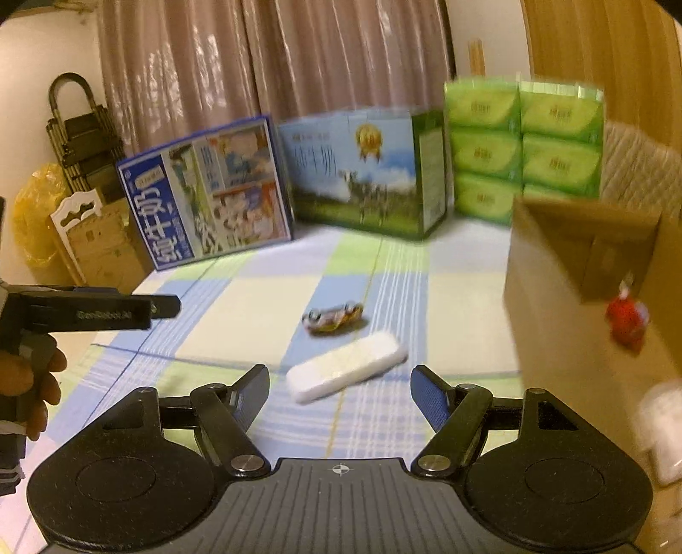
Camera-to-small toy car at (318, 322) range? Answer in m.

0.329 metres

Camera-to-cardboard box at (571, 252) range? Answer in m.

0.278 metres

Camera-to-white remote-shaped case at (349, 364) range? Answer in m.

0.284 metres

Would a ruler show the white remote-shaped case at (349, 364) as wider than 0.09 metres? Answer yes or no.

No

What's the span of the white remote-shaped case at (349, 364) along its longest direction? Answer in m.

0.110 metres

